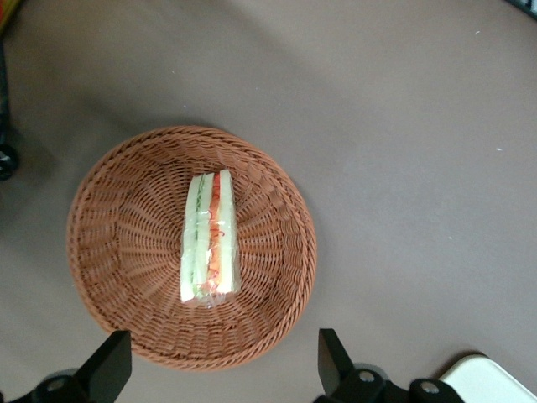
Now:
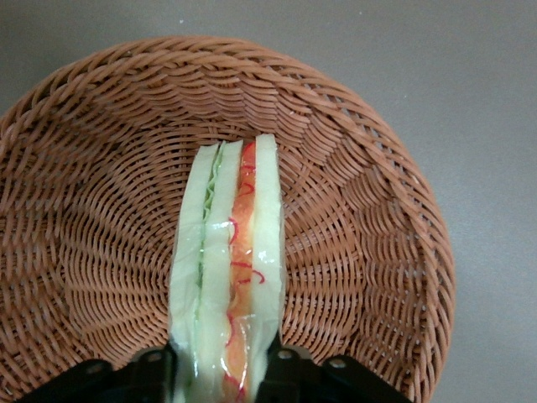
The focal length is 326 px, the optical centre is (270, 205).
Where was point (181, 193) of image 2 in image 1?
[184, 198]
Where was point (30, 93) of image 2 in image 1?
[113, 150]
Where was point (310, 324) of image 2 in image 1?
[254, 269]
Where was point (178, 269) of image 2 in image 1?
[186, 231]
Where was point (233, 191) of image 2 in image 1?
[210, 197]
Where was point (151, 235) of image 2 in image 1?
[168, 220]
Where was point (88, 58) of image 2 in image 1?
[142, 135]
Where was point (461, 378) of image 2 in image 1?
[340, 302]
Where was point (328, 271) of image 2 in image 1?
[262, 240]
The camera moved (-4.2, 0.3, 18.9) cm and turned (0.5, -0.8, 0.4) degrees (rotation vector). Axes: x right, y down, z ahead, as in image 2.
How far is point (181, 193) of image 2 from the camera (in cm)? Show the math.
Same point in image 1: (184, 198)
Lens distortion: small
Without the rotation = (184, 198) rotated by (-0.5, 0.8, -0.4) degrees = (189, 201)
Parallax in x = 189 − 181 = 8 px, too small to triangulate
Depth by eye ≈ 21.4 cm
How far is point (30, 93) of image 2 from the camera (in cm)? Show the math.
Same point in image 1: (113, 150)
Lens distortion: small
Without the rotation = (113, 150) rotated by (-0.5, 0.8, -0.4) degrees = (118, 154)
Parallax in x = 118 − 30 = 88 px
Pixels from centre = 118 − 270 = -152 px
Depth = (focal length × move right − pixels from centre × move ahead) / parallax = (326 × (-4.2) − (-152) × 18.9) / 88 = (-1369.2 − (-2872.8)) / 88 = 1503.6 / 88 = 17.1 cm
